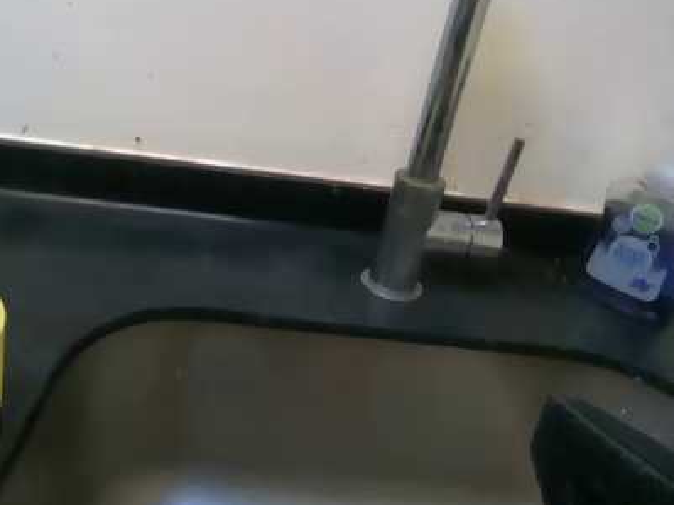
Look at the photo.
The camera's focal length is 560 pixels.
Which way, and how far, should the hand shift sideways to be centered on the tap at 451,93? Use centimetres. right by 11.9
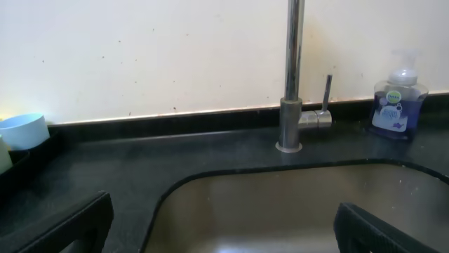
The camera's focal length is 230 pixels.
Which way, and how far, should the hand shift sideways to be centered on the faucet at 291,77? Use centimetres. right by 10.5
